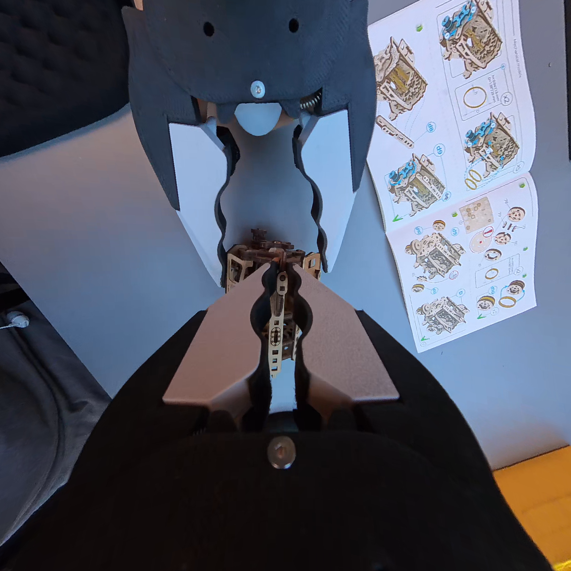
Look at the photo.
<question>How far back from the spot at x=171, y=502 is the spot at x=176, y=231 along the optical axis (centimeters)? Roughly is fine. Leave out the unit.</question>
<answer>17</answer>
<question>Please report the distance between the lens and the spot at x=247, y=169. (Unit: centimeters) Roughly is fine. Leave out the unit.</question>
<answer>20</answer>
<question>From this vantage point, how far off is the spot at x=169, y=190 (centimeters)? Roughly is fine. Leave out the unit.</question>
<answer>12</answer>
